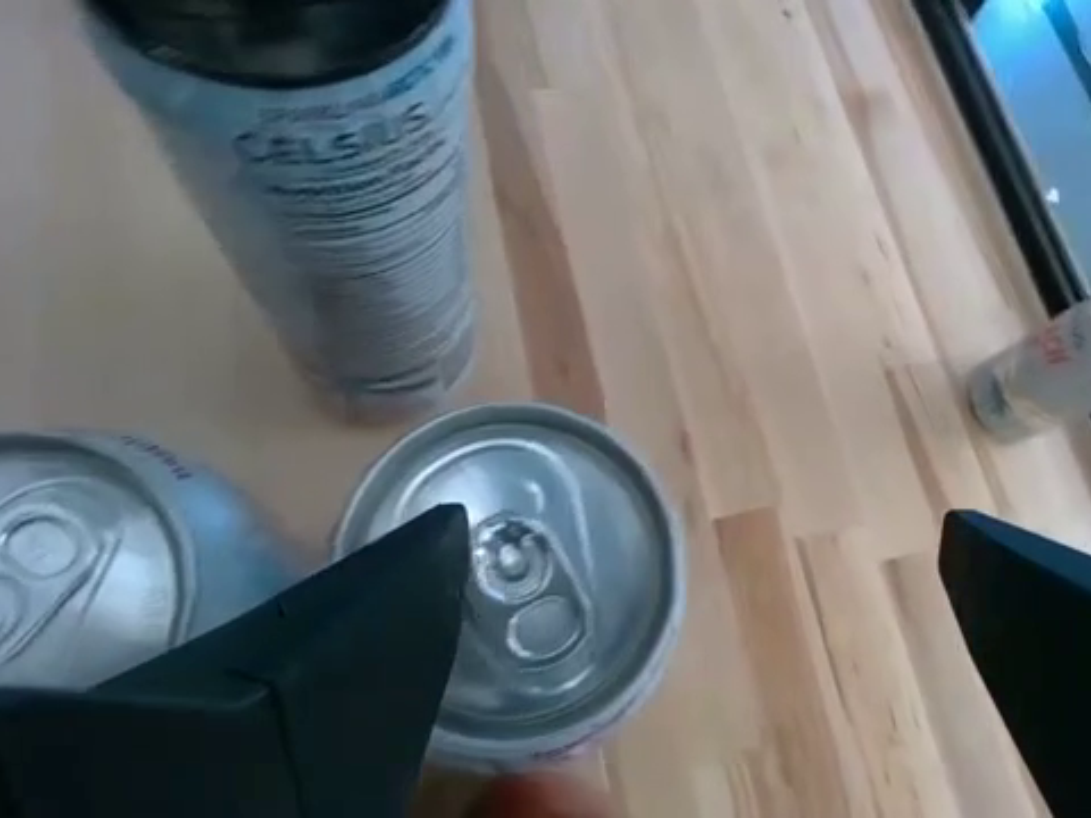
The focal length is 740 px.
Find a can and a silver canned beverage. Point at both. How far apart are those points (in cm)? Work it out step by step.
Can: at (578, 553), depth ≈ 12.0 cm
Silver canned beverage: at (92, 548), depth ≈ 10.7 cm
Difference in the image plane ≈ 7.0 cm
Depth difference = 12.0 - 10.7 = 1.3 cm
Distance = √(difference in the image plane² + depth difference²) = √(7.0² + 1.3²) = 7.1 cm
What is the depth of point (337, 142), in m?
0.111
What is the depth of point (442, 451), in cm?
12.2
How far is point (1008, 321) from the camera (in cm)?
49.6
